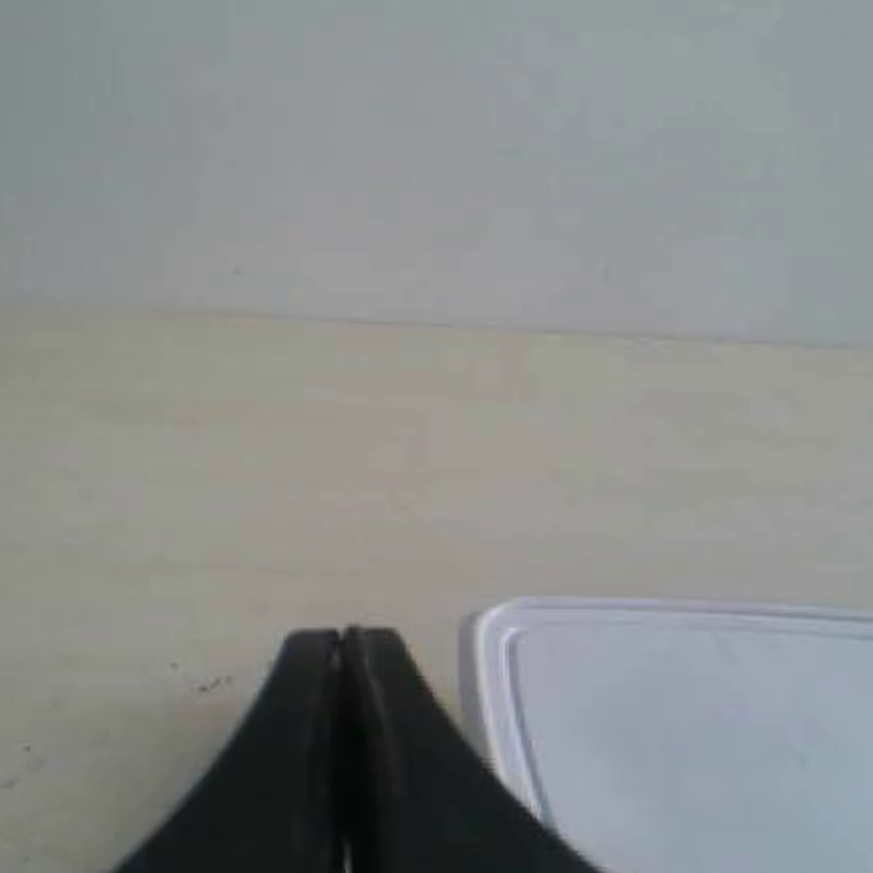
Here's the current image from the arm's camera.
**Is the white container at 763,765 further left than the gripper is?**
No

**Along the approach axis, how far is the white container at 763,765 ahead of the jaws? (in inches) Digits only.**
5.3

